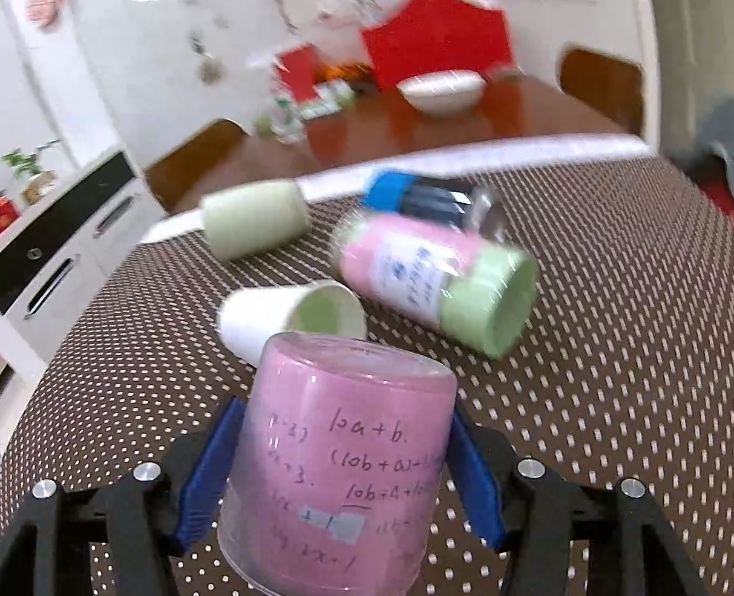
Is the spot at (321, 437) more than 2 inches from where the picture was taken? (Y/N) Y
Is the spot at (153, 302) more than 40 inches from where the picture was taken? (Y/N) N
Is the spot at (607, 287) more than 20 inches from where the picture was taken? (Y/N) N
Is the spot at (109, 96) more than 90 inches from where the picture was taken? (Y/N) N
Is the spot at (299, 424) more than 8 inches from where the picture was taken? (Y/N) N
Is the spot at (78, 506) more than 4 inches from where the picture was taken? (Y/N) N
